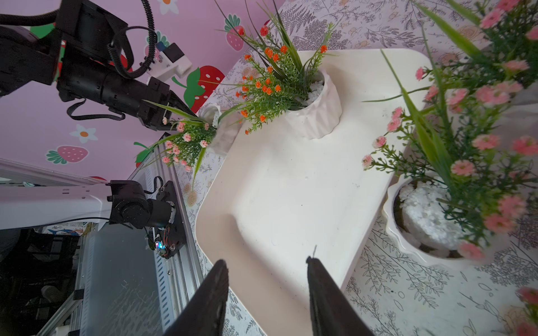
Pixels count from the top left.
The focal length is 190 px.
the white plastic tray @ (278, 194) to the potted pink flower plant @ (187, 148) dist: 17.6 cm
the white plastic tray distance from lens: 35.4 cm
